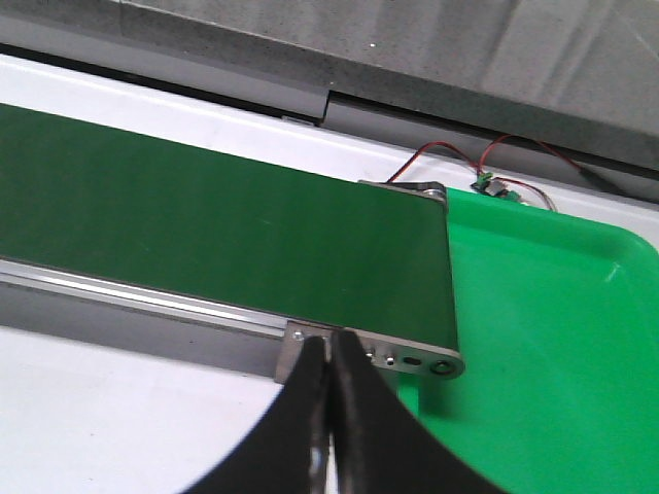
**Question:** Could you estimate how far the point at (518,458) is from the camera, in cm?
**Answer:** 33.9 cm

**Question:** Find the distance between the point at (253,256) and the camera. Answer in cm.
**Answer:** 33.4 cm

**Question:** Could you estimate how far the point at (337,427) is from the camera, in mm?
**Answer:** 89 mm

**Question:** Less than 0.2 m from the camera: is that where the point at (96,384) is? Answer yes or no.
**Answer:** no

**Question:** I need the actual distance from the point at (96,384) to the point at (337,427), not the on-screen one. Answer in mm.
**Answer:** 281 mm

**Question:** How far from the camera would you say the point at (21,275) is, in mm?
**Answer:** 296 mm

